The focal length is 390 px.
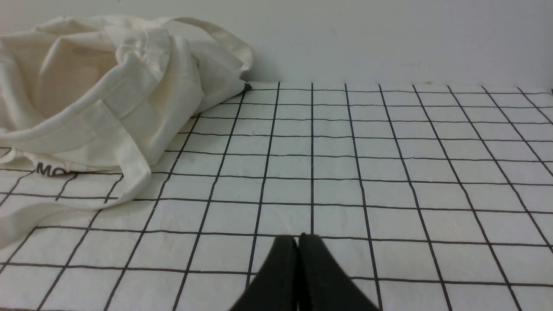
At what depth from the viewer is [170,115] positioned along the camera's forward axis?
1.360ft

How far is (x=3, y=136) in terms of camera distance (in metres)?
0.35

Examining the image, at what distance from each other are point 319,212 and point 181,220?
124 millimetres

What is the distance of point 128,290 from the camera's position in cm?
29.1

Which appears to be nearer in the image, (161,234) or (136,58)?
(161,234)

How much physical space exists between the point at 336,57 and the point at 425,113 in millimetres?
146

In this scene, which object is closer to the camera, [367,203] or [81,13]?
[367,203]

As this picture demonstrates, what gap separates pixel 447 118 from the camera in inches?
19.18

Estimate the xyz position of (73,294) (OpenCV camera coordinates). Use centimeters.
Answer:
(-15.5, 9.7, 28.9)

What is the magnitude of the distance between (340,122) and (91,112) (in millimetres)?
274

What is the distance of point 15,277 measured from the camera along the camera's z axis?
301 mm

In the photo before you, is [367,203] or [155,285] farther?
[367,203]

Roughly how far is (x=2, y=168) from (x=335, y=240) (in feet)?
1.16

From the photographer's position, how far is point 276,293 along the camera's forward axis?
0.08 m

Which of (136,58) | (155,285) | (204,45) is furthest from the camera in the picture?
(204,45)

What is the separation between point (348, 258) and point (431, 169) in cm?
15.3

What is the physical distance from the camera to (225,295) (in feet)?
0.94

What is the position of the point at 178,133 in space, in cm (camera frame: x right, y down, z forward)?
(-12.6, -3.4, 46.6)

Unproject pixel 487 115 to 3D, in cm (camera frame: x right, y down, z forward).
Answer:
(25.2, -5.8, 49.0)

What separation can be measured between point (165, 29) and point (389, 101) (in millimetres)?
294

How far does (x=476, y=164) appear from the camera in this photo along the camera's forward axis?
16.13 inches

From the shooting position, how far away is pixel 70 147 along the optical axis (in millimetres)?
373

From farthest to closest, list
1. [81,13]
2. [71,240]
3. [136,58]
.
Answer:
[81,13], [136,58], [71,240]
